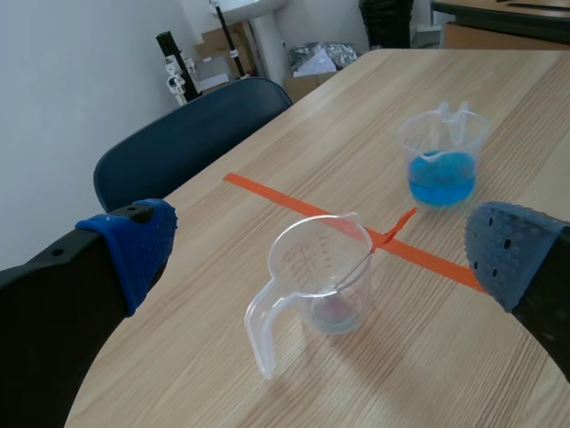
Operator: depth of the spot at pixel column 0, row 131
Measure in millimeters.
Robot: 1015 mm
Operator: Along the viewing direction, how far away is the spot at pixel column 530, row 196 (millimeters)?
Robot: 411 mm
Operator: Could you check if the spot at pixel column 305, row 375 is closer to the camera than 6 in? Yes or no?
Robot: no
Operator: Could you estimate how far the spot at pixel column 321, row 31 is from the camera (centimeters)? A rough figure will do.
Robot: 247 cm
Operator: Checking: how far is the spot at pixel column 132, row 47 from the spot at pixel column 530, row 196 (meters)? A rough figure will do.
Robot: 1.73 m
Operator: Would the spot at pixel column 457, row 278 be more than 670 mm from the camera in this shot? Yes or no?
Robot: no
